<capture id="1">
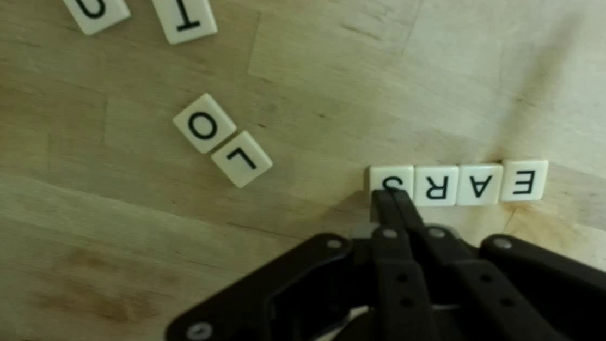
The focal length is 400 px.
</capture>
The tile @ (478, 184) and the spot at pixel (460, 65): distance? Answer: Measured point to point, the tile @ (478, 184) and the spot at pixel (460, 65) are 5.1 cm apart.
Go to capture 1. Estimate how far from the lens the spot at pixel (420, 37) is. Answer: Measured from the camera, the spot at pixel (420, 37) is 15.1 cm away.
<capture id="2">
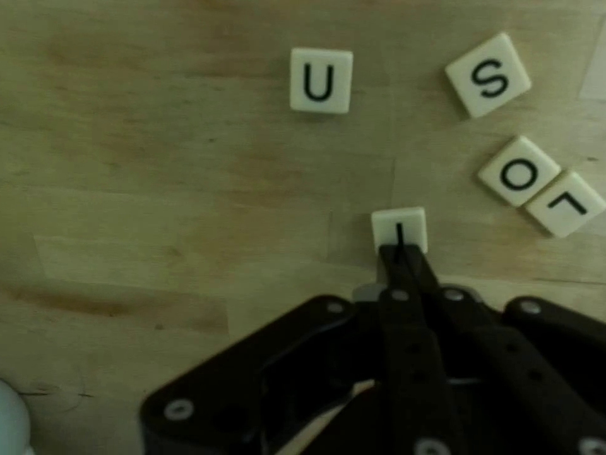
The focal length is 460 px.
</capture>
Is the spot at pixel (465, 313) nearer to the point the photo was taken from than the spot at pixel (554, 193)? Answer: yes
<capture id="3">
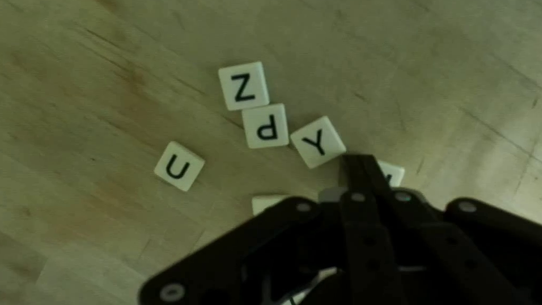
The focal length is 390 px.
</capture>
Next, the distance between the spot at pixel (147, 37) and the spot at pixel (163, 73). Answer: The 3D distance between the spot at pixel (147, 37) and the spot at pixel (163, 73) comes to 1.6 cm.
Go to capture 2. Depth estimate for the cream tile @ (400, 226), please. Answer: Measured from the camera, the cream tile @ (400, 226) is 16.5 cm away.
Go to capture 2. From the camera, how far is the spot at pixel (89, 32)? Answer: The spot at pixel (89, 32) has a depth from the camera of 14.8 cm.
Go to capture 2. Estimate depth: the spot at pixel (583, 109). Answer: The spot at pixel (583, 109) has a depth from the camera of 13.9 cm.
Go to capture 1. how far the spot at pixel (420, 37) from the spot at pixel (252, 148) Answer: The vector from the spot at pixel (420, 37) to the spot at pixel (252, 148) has a length of 7.9 cm.
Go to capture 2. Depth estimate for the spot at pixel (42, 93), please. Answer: The distance between the lens and the spot at pixel (42, 93) is 16.2 cm.
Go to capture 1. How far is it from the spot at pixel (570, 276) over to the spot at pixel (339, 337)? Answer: In the real scene, the spot at pixel (570, 276) and the spot at pixel (339, 337) are separated by 6.4 cm, point to point.
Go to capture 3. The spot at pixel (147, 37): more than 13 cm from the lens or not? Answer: yes
